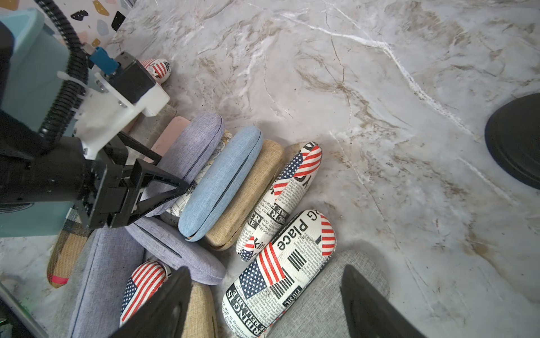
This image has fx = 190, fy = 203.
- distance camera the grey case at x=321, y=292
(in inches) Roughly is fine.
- 8 in.
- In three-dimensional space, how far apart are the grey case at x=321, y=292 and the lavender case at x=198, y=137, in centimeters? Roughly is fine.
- 22 cm.
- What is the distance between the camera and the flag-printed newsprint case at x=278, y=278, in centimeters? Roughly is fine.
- 21 cm.
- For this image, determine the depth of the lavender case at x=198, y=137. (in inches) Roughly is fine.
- 10 in.
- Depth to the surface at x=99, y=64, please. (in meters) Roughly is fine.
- 0.15 m.
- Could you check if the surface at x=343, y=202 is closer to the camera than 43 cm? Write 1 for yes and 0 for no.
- 1
